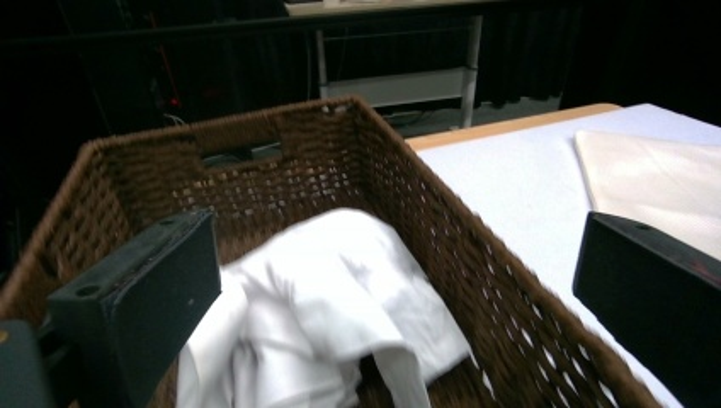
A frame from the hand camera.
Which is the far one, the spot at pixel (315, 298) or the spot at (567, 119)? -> Between the spot at pixel (315, 298) and the spot at (567, 119), the object deeper in the scene is the spot at (567, 119).
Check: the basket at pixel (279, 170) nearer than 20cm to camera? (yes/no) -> No.
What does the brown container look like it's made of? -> It looks woven from wicker or a similar wicker-like material.
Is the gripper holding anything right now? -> No, its two dark jaws are apart with nothing gripped between them.
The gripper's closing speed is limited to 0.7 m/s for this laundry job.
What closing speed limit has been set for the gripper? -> The gripper's closing speed is limited to 0.7 m/s.
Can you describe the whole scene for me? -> A brown woven basket with white fabric bunched up inside sits beside a white surface, where a flat, pale piece of cloth-like material lies. Two dark gripper jaws reach in from the left and right. The background is mostly dark, with a light-coloured stand or table behind the basket.
